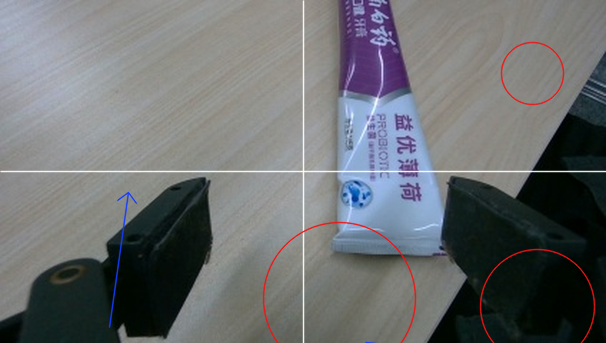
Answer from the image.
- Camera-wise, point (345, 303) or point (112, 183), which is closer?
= point (345, 303)
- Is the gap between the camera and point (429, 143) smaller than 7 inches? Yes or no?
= yes
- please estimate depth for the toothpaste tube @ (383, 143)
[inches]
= 5.3
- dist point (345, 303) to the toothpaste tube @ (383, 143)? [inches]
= 2.7
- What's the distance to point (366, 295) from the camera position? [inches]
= 4.6
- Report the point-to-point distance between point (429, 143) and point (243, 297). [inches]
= 4.3
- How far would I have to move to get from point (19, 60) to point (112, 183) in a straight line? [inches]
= 4.2
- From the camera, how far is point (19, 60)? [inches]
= 6.8
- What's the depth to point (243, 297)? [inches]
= 4.6
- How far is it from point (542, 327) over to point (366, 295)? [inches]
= 2.5
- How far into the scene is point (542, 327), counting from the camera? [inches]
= 2.5
